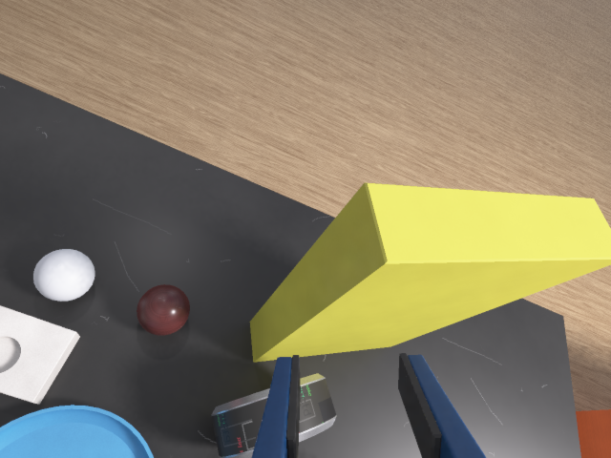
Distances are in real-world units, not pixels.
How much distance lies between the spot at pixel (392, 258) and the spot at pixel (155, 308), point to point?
0.210 m
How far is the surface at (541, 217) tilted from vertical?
90 degrees
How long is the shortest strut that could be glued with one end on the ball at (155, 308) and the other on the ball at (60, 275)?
0.038 m
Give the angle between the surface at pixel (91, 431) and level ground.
0 degrees
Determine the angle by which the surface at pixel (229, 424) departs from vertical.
32 degrees
